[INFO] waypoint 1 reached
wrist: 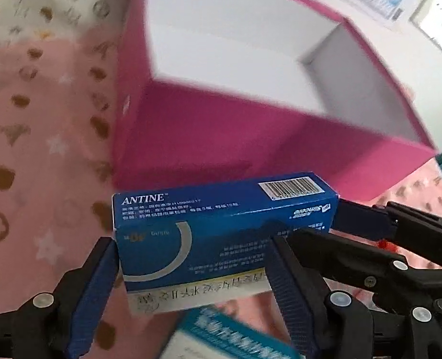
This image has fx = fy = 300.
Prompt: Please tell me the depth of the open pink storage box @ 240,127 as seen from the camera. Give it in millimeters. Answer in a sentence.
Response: The open pink storage box @ 240,127 lies at roughly 158mm from the camera.

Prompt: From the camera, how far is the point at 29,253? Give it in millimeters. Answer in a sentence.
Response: Relative to the camera, the point at 29,253 sits at a depth of 148mm.

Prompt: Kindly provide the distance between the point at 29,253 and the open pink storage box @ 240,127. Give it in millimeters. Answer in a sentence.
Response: The Euclidean distance from the point at 29,253 to the open pink storage box @ 240,127 measures 147mm.

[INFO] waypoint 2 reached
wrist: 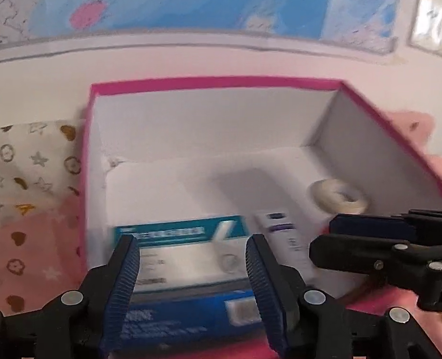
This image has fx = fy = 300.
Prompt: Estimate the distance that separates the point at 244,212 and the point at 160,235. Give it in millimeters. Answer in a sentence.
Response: The point at 244,212 and the point at 160,235 are 96mm apart.

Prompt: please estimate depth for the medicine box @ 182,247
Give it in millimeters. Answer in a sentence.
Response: The medicine box @ 182,247 appears at a camera distance of 237mm.

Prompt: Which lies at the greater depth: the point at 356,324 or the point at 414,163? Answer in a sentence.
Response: In terms of distance to the camera, between the point at 356,324 and the point at 414,163 the larger belongs to the point at 414,163.

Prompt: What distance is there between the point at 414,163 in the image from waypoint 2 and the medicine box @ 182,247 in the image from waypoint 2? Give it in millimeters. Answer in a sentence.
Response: Going straight from the point at 414,163 in the image from waypoint 2 to the medicine box @ 182,247 in the image from waypoint 2 covers 237mm.

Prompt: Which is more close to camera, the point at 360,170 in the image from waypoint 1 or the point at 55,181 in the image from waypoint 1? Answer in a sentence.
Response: Of the point at 360,170 in the image from waypoint 1 and the point at 55,181 in the image from waypoint 1, the one in front from the camera's view is the point at 55,181 in the image from waypoint 1.

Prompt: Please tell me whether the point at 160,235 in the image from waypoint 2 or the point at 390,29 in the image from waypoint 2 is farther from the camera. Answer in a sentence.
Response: Given the point at 160,235 in the image from waypoint 2 and the point at 390,29 in the image from waypoint 2, the farther one from the lens is the point at 390,29 in the image from waypoint 2.

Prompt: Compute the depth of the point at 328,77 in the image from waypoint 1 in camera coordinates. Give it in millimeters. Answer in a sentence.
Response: The distance from the camera to the point at 328,77 in the image from waypoint 1 comes out to 397mm.

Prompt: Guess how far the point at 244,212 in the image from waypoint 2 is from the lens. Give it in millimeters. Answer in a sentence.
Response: The scene depth at the point at 244,212 in the image from waypoint 2 is 300mm.

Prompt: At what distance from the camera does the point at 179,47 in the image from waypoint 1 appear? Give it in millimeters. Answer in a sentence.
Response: The point at 179,47 in the image from waypoint 1 sits 315mm from the camera.

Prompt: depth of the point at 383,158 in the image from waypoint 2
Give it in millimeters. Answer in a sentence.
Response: Along the camera's viewing axis, the point at 383,158 in the image from waypoint 2 is 291mm out.

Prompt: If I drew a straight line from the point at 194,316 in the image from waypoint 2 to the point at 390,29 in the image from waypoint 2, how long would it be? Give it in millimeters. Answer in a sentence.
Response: A straight line from the point at 194,316 in the image from waypoint 2 to the point at 390,29 in the image from waypoint 2 would be 439mm long.

